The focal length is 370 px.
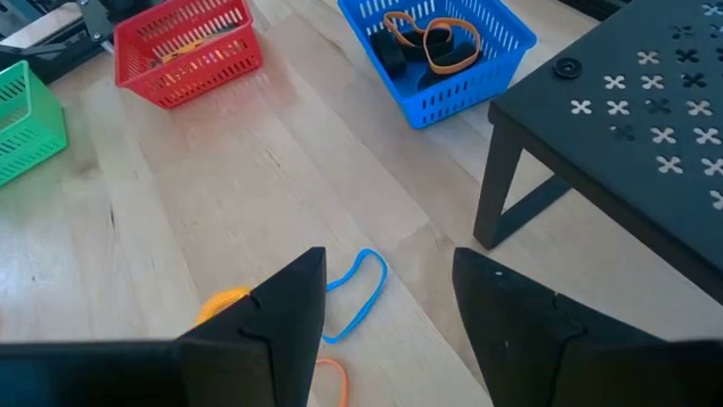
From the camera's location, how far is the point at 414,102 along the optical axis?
0.281m

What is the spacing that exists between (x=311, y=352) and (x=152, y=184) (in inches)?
13.88

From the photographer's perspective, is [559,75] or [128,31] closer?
[559,75]

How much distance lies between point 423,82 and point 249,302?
30.7 centimetres

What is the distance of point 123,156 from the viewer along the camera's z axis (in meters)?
0.399

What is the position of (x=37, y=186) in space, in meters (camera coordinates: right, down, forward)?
(-0.364, -0.019, 0.409)

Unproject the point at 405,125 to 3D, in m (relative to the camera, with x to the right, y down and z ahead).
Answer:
(0.039, -0.070, 0.332)

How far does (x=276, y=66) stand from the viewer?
40.8cm

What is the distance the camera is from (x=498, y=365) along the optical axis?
8.0 centimetres

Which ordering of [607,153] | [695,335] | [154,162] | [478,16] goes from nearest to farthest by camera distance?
[607,153]
[695,335]
[478,16]
[154,162]

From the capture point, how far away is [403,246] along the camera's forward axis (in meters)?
0.282

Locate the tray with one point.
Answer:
(497,55)

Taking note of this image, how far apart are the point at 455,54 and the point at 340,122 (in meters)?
0.119

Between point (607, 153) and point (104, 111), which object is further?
point (104, 111)

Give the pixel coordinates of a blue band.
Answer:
(356,287)

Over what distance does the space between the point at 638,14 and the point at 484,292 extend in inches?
5.22

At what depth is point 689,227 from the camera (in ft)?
0.339

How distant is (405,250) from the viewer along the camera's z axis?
0.919ft

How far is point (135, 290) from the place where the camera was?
1.046 feet
